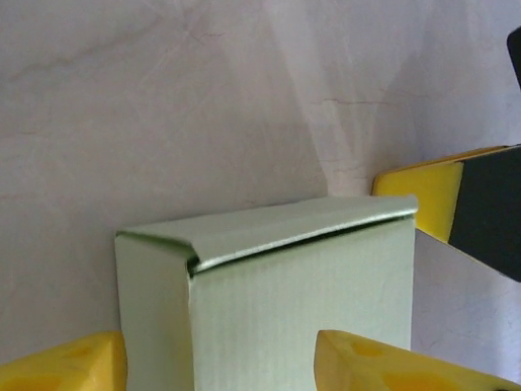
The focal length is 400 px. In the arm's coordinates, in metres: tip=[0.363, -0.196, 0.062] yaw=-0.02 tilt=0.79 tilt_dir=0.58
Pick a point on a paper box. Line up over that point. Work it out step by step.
Paper box: at (228, 296)
Where the gripper would land: (214, 349)
Error right in the picture ≈ 0.004 m
Error up in the picture ≈ 0.012 m
Picture right, in the arm's axes = (cos(yaw), sin(yaw)) = (cos(-0.02), sin(-0.02)) = (1.000, -0.020)
Picture up, in the arm's axes = (-sin(yaw), cos(yaw)) = (0.020, 1.000)
Move = error right × picture right + error up × picture up = 0.004 × (1.000, -0.020) + 0.012 × (0.020, 1.000) = (0.004, 0.012) m
Target = tip + move = (0.363, -0.196) + (0.004, 0.012) = (0.367, -0.184) m
Length of the move = √(0.004² + 0.012²) = 0.013 m
Lined up before moving (within 0.02 m)? 0.013 < 0.02, so yes
